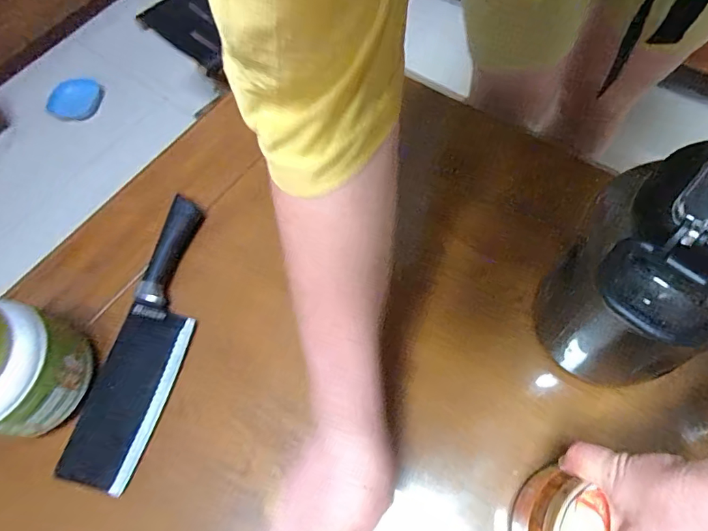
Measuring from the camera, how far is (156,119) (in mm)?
1474

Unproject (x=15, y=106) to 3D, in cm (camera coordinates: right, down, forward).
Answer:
(-100.1, -46.9, 144.3)

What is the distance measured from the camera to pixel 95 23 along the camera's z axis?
64.64 inches

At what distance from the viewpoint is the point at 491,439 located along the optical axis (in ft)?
1.250

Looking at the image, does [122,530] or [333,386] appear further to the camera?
[122,530]

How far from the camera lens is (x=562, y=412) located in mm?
385

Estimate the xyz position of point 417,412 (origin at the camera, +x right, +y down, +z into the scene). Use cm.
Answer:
(5.8, 13.3, 39.4)

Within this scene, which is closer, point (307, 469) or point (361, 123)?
point (361, 123)

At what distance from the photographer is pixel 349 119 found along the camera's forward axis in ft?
0.815

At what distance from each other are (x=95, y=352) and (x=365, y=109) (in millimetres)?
373

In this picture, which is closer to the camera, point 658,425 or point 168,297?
point 658,425

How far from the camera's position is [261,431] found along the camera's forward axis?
0.412 metres

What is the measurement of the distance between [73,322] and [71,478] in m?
0.152

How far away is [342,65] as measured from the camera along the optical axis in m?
0.228

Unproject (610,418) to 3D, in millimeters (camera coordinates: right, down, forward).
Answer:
(231, 138, 378)

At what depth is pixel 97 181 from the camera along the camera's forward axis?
1339mm

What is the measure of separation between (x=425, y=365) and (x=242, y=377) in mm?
178

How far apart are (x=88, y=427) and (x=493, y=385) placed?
0.377 m

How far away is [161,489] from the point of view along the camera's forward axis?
39.7cm

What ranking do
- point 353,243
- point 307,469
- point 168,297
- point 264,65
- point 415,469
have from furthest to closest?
point 168,297 > point 415,469 > point 307,469 > point 353,243 > point 264,65

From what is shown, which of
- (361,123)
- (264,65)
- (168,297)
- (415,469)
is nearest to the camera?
(264,65)

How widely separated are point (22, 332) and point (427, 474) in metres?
0.355

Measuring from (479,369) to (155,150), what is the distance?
1.358 meters
